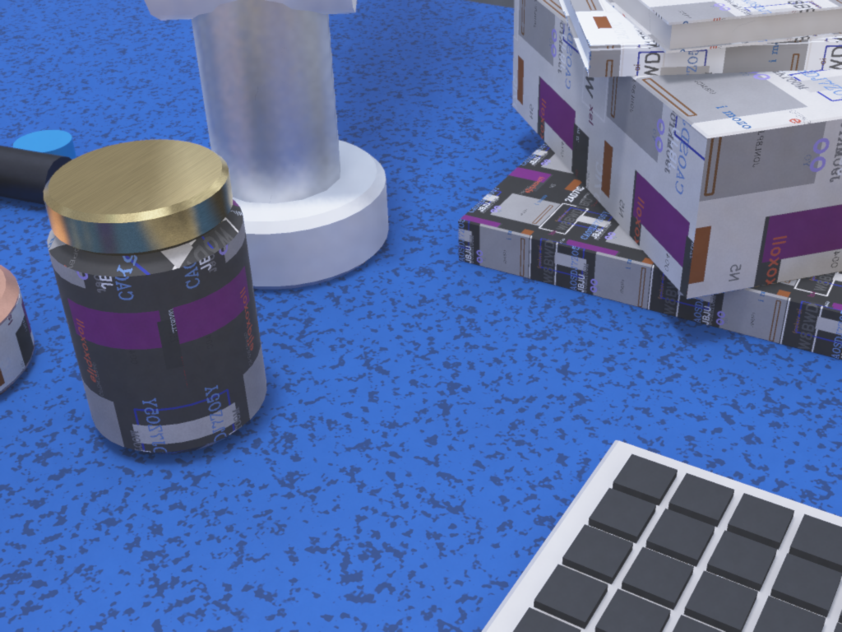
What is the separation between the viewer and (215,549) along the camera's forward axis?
1.131 ft

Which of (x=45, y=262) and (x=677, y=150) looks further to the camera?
(x=45, y=262)

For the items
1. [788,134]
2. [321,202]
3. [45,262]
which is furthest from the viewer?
[45,262]

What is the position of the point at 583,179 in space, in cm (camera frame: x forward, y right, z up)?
(50.5, 7.8, 6.5)

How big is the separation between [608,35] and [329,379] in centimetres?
18.3

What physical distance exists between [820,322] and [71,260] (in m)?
0.283

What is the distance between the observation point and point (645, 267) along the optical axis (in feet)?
1.459

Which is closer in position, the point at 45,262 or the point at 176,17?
the point at 176,17

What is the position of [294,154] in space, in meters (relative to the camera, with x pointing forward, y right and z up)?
(0.464, -0.056, 0.071)

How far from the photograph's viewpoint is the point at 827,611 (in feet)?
0.968

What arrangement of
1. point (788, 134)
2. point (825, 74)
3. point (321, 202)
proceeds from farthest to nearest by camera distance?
point (321, 202)
point (825, 74)
point (788, 134)

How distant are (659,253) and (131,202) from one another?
0.217m

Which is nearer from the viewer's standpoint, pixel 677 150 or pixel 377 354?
pixel 677 150

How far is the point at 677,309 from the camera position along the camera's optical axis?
0.447m

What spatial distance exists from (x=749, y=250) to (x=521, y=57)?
20.0cm

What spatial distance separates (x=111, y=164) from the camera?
361 millimetres

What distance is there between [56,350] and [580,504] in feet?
0.773

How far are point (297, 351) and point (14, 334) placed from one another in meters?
0.112

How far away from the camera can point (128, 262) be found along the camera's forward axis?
1.107ft

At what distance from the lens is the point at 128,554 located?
0.344 meters

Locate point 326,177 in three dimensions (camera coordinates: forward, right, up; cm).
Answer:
(48.0, -4.3, 6.3)

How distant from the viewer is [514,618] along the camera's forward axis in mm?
299

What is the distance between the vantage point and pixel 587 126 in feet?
1.604
